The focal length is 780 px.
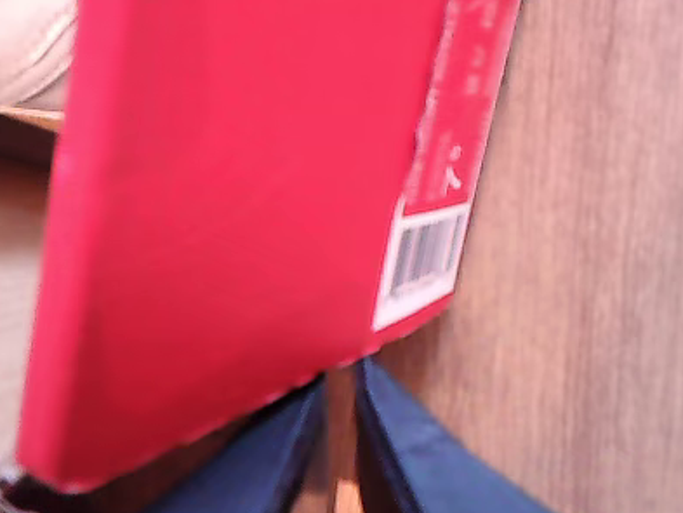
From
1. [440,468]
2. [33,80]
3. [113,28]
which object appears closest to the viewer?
[113,28]

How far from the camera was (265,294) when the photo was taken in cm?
9.3

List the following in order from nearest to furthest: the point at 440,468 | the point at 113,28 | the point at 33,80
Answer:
the point at 113,28 → the point at 440,468 → the point at 33,80

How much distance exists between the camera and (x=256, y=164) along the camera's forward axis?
84mm

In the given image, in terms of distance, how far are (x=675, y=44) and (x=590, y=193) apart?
0.029m

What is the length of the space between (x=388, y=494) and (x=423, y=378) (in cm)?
6.7

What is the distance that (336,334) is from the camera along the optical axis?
0.372ft

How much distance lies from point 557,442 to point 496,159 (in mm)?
55

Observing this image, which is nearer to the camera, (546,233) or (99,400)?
(99,400)

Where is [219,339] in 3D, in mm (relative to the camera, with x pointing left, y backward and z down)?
(14, -89, 9)

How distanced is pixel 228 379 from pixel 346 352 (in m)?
0.028

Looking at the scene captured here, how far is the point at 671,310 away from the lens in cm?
13.9

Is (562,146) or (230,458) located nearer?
(230,458)

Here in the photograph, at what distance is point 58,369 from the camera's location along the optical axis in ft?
0.234

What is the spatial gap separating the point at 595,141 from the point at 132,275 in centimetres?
9.6

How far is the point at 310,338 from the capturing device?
0.350 ft

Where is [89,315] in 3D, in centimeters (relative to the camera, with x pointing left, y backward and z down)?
(2.3, -7.1, 0.5)

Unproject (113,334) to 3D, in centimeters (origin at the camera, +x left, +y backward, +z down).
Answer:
(2.2, -7.4, 0.7)

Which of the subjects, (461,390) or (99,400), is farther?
(461,390)

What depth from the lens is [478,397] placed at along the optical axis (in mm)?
158

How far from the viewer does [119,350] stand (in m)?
0.076

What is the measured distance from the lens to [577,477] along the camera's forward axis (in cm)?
15.1

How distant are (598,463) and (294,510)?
2.88 inches
